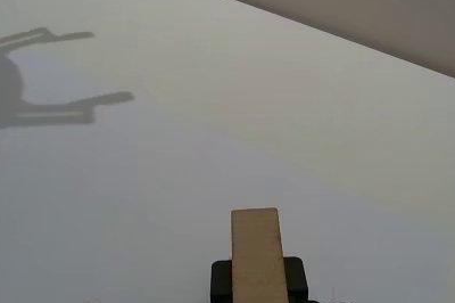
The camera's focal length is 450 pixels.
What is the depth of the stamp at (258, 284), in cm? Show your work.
Physical span ~ 1.9 cm
Endpoints: (232, 285), (287, 284)
Span in the image = sqrt((287 - 232)**2 + (285 - 284)**2) = 55 px
Distance = focal length * physical span / span in the image = 450 * 1.9 / 55 = 15.5 cm
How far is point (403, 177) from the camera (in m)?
0.249
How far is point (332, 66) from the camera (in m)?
0.332
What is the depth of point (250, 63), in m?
0.323
